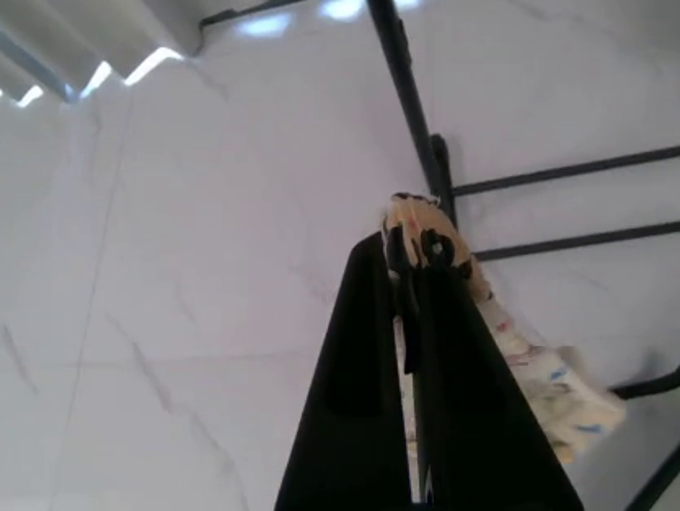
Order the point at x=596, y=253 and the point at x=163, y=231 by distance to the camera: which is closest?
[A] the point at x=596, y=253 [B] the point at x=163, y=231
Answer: A
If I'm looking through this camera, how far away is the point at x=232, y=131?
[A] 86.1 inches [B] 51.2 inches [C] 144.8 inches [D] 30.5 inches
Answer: B
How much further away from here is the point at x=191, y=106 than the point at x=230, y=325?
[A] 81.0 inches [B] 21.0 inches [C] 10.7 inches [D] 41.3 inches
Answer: C
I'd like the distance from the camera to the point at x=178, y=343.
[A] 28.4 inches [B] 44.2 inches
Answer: B
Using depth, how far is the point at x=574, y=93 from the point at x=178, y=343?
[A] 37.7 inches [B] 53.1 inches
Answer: A
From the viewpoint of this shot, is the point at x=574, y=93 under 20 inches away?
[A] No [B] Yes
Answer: A
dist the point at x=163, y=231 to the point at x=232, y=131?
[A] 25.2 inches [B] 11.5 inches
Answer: B
